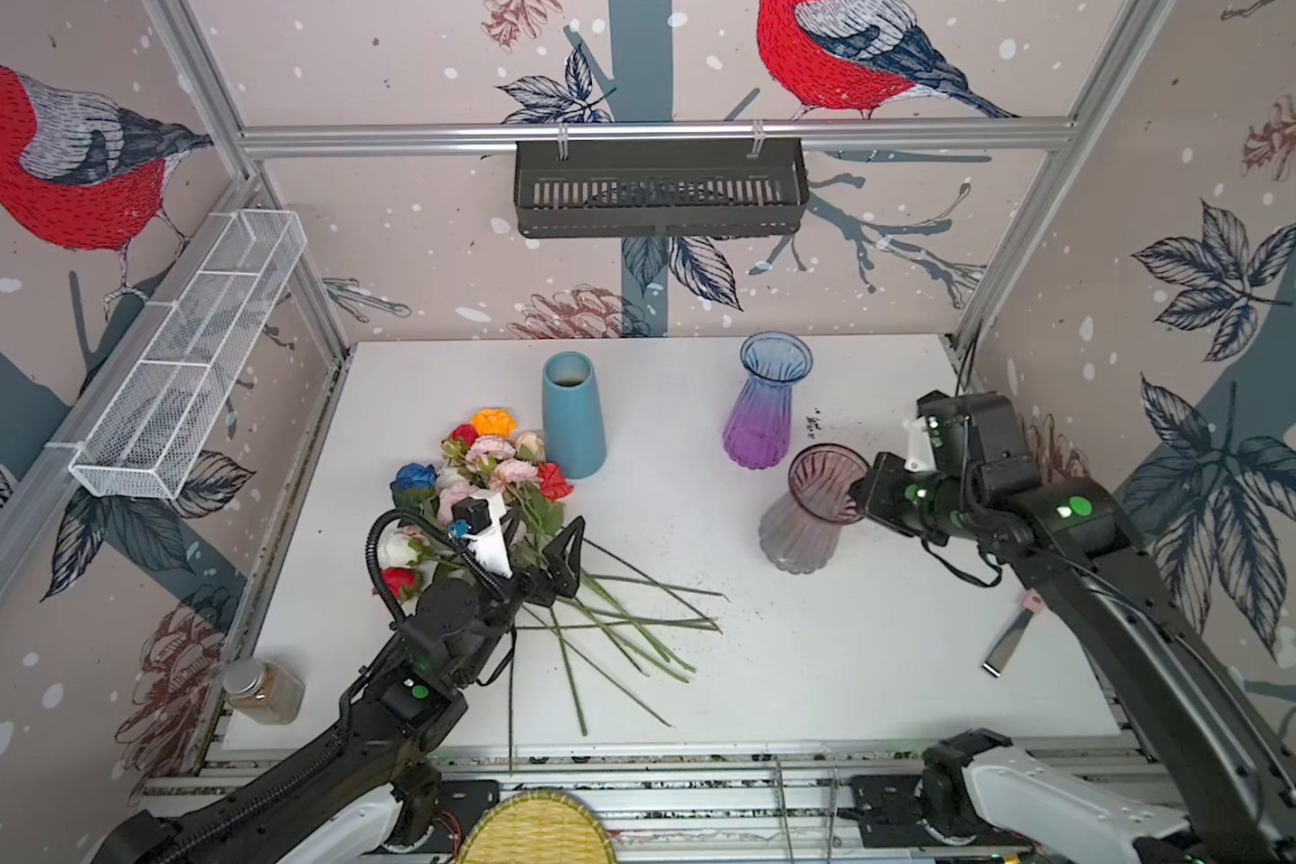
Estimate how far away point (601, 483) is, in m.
1.044
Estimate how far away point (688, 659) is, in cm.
86.4
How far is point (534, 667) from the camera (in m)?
0.858
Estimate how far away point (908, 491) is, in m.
0.629
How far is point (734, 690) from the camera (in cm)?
85.0
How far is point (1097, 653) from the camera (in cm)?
46.2
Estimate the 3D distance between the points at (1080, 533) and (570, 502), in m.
0.686
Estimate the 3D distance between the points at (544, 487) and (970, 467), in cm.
60.7
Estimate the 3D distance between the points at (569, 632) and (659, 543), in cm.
18.3
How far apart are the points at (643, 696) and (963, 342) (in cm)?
91.7
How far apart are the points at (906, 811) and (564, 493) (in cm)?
57.6
